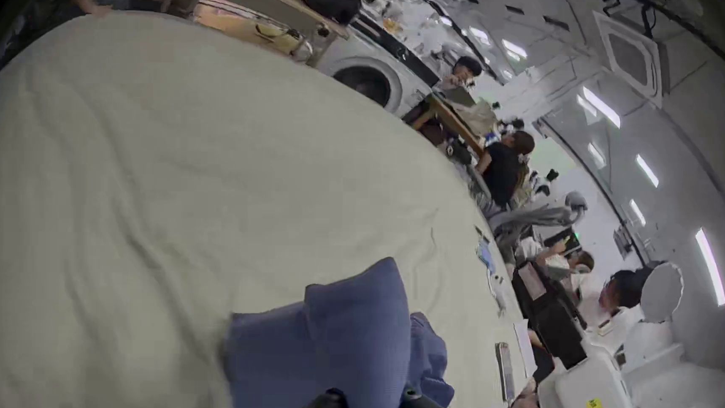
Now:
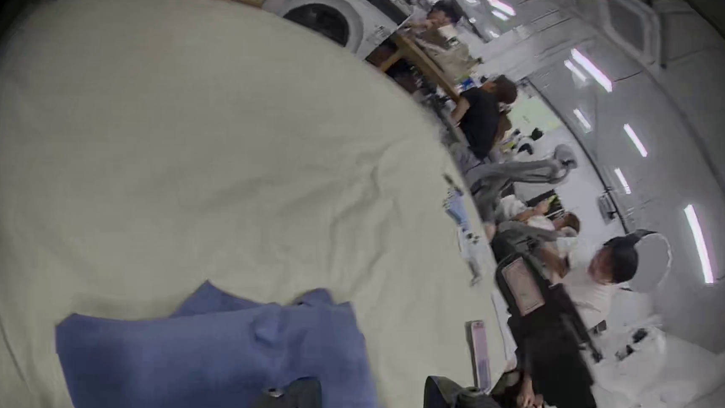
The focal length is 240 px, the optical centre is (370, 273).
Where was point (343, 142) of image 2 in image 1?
[410, 208]
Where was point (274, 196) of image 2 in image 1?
[381, 250]
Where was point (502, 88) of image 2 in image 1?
[520, 141]
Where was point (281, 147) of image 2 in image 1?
[378, 214]
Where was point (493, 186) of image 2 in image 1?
[513, 231]
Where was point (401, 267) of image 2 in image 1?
[452, 300]
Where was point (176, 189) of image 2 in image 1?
[328, 240]
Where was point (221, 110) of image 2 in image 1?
[337, 182]
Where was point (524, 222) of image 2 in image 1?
[542, 262]
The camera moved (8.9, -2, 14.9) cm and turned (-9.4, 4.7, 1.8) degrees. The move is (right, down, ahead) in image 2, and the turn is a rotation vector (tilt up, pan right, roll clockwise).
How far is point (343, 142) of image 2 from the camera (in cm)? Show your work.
Same point in image 1: (410, 208)
Lens distortion: too large to triangulate
Depth: about 36.6 cm
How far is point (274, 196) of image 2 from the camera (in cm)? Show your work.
Same point in image 1: (381, 250)
Lens distortion: too large to triangulate
Depth: about 24.1 cm
